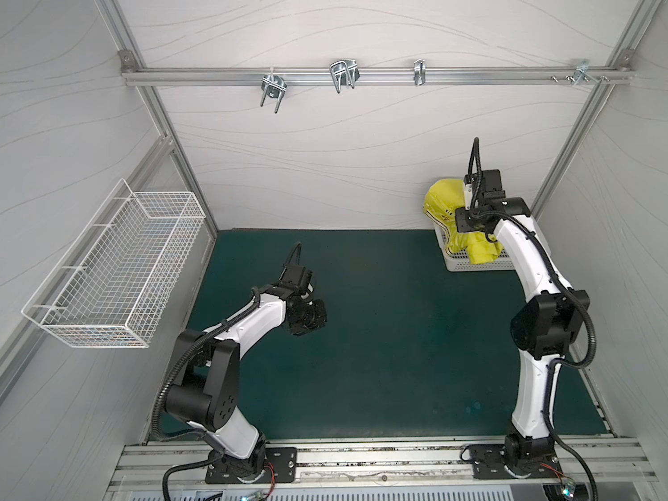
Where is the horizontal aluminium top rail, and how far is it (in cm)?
(331, 76), 68.5 cm
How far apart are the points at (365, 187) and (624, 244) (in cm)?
75.0
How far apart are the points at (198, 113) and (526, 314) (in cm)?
94.9
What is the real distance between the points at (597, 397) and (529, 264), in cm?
59.8
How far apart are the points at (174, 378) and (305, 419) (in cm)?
49.7
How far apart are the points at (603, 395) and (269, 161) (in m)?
1.19
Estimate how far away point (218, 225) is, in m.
1.24
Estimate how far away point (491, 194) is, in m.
0.72
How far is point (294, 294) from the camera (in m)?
0.68
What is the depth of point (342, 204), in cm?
116.2
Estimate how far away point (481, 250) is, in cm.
87.8
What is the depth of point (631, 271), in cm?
79.4
